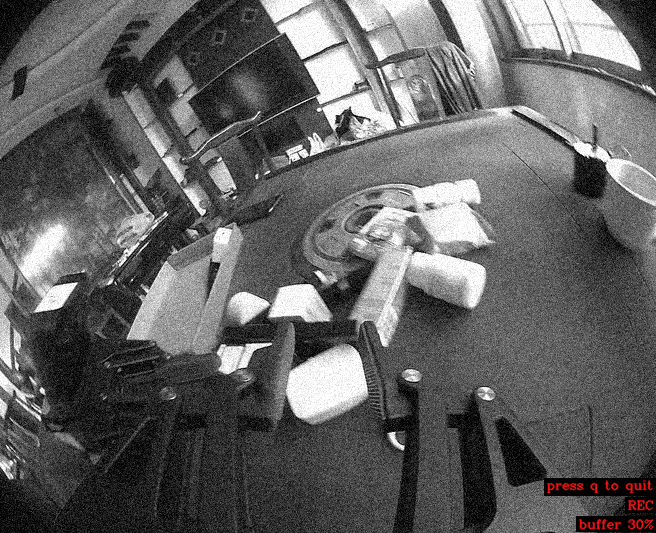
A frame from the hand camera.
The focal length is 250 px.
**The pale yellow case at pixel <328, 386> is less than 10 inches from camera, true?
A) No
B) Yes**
B)

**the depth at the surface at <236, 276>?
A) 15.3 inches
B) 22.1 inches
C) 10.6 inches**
A)

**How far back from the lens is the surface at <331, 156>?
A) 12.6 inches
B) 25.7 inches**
B)

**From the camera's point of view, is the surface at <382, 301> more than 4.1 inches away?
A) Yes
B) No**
A)

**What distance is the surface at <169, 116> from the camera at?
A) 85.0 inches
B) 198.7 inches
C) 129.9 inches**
A)

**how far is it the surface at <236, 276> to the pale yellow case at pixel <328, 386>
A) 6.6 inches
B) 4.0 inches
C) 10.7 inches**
C)

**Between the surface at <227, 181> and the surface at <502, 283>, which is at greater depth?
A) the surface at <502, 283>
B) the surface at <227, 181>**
B)

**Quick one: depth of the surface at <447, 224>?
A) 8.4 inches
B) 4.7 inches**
A)

